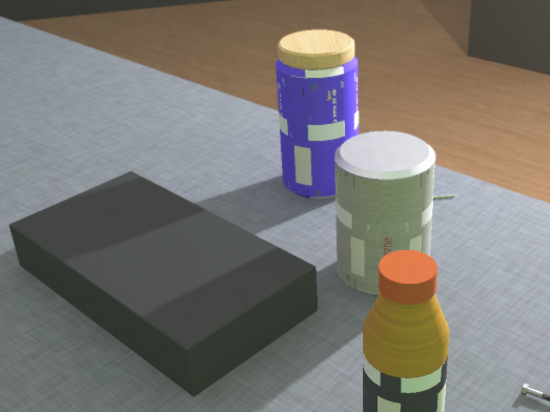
Depth comparison between the can at (381, 203) and the bottle at (404, 363): which is farther? Answer: can
What's the distance between the can at (381, 203) and the jar at (314, 107), in cm? No need to be exact. Leave out the unit. Answer: 16
Which would the camera see as farther away: the surface at (436, 55) or the jar at (314, 107)? Answer: surface at (436, 55)
Guess how far the surface at (329, 233) is from the lens. (in cm) No need to be exact. Leave out the unit. Answer: 67
